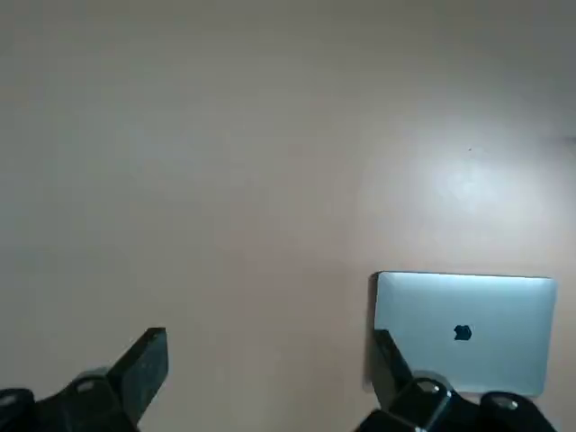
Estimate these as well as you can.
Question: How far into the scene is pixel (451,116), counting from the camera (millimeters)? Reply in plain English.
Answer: Measured from the camera, pixel (451,116) is 564 mm away.

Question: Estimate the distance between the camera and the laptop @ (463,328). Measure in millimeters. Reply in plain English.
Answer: The photo places the laptop @ (463,328) at a depth of 589 mm.

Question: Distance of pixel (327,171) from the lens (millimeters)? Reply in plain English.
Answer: Looking through the camera, pixel (327,171) is about 576 mm away.

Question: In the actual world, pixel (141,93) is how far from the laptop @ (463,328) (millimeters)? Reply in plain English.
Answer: The actual distance between pixel (141,93) and the laptop @ (463,328) is close to 667 mm.

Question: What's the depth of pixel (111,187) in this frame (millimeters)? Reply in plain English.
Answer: The camera is separated from pixel (111,187) by 585 mm.

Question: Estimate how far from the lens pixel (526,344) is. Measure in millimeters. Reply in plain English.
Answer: From the viewpoint of this photo, pixel (526,344) is 591 mm away.

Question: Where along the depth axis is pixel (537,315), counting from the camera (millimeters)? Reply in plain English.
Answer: In camera coordinates, pixel (537,315) has a depth of 586 mm.

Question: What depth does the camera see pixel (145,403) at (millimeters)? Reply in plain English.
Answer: From the viewpoint of this photo, pixel (145,403) is 119 mm away.

